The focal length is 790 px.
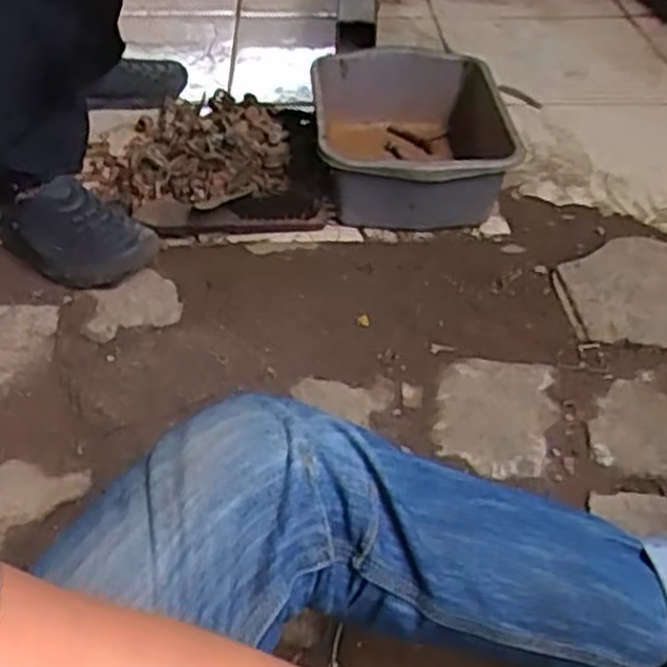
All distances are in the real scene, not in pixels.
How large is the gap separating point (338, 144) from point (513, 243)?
0.35 metres

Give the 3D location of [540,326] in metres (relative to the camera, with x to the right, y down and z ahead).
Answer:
(0.235, -0.008, 0.910)

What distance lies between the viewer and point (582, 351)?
883 millimetres

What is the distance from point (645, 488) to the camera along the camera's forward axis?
74.5 centimetres

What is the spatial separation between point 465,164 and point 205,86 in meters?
0.59

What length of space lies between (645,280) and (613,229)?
0.13 m

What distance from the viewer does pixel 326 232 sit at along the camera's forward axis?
105.2 centimetres

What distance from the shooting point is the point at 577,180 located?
1.15 metres

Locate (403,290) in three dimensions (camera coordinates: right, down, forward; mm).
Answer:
(85, -52, 972)

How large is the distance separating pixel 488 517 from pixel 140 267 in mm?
563

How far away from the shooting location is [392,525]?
0.48 metres

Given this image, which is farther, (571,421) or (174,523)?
(571,421)

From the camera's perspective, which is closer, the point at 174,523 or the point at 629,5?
the point at 174,523

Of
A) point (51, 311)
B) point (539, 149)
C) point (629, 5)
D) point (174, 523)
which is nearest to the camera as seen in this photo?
point (174, 523)

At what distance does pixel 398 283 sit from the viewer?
98.2 cm

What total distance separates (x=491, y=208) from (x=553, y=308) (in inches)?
6.85

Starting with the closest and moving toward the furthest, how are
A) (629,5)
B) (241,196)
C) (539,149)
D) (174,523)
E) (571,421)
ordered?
1. (174,523)
2. (571,421)
3. (241,196)
4. (539,149)
5. (629,5)

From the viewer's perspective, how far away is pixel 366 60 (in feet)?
3.86

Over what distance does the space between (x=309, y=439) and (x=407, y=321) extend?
472mm

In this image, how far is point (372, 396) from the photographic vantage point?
834 mm

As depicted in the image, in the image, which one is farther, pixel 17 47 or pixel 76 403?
pixel 17 47

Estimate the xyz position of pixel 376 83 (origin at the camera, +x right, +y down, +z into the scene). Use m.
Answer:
(0.064, -0.372, 1.204)

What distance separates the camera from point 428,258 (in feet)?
3.32
